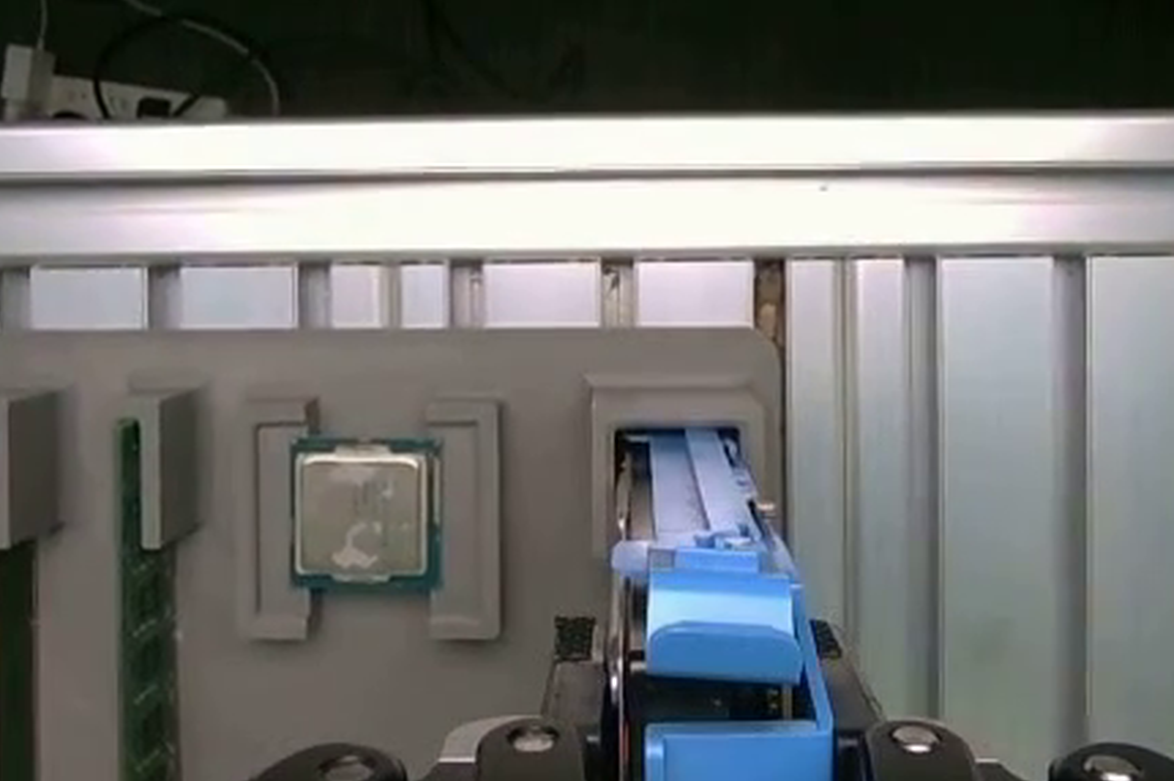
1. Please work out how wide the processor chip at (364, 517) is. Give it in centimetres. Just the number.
3.6
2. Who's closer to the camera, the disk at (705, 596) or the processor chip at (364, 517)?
disk
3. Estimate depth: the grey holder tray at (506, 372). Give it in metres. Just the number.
0.277
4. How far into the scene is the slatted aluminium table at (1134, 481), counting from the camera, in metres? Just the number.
0.287
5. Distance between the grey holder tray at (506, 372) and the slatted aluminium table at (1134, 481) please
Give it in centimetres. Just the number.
16.9
